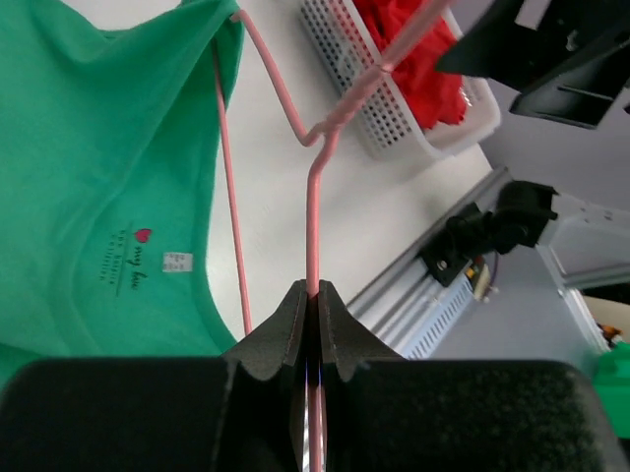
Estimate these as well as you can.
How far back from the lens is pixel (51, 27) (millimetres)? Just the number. 307
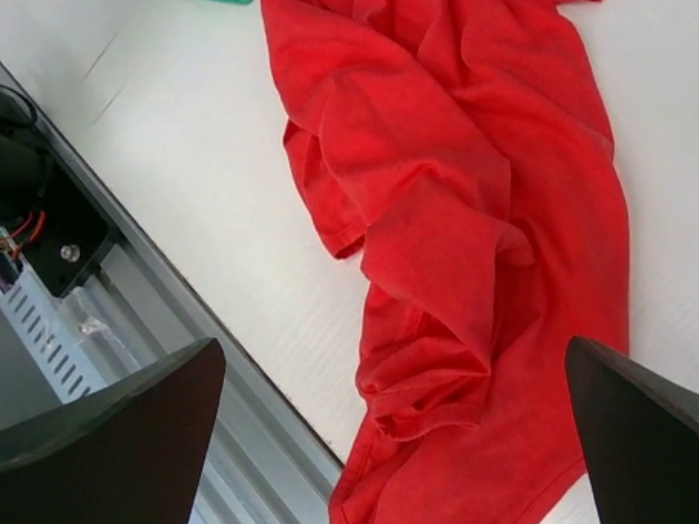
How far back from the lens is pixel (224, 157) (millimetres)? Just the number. 424
